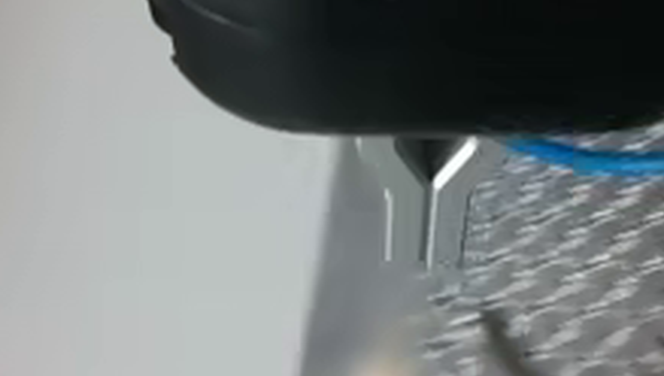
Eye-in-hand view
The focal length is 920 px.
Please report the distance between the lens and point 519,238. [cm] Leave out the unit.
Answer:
38.6
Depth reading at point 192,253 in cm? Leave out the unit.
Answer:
44.3
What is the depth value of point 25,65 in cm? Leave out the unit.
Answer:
53.2
